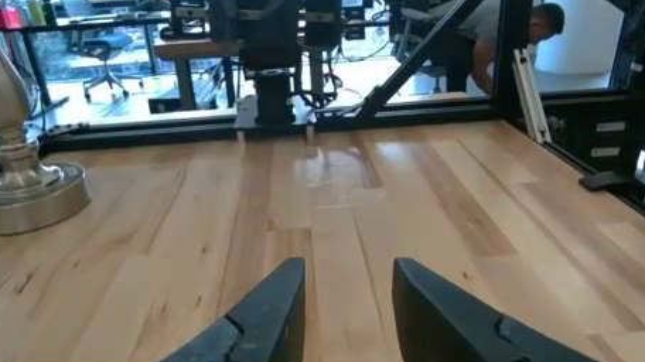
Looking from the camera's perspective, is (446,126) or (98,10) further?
(98,10)

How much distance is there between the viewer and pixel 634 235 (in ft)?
1.345

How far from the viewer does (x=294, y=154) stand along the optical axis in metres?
0.631

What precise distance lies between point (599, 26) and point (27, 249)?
3720 mm

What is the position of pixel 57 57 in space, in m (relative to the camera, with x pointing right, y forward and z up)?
(-2.275, 3.886, 1.060)

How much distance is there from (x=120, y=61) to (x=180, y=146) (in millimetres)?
3740

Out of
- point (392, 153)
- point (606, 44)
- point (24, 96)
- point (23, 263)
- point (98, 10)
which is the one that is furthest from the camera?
point (98, 10)

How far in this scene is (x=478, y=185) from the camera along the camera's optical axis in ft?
1.702

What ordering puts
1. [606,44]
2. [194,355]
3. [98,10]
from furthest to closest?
1. [98,10]
2. [606,44]
3. [194,355]

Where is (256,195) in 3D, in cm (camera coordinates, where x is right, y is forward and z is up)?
(-7.6, 52.4, -1.7)

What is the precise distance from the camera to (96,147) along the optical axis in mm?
705

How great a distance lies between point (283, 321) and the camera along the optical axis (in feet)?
0.234

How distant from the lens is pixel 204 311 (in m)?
0.343

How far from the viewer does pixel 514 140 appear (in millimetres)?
639

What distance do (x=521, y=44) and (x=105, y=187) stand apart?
61.3cm

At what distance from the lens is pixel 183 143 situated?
0.701 m

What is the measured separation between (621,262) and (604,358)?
0.121 meters

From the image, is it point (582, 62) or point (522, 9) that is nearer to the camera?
point (522, 9)

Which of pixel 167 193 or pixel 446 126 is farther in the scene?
pixel 446 126

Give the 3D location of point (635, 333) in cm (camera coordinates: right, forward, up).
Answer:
(20.8, 30.4, -10.1)

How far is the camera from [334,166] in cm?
59.2

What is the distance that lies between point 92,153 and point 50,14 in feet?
12.019

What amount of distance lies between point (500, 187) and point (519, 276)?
168 mm
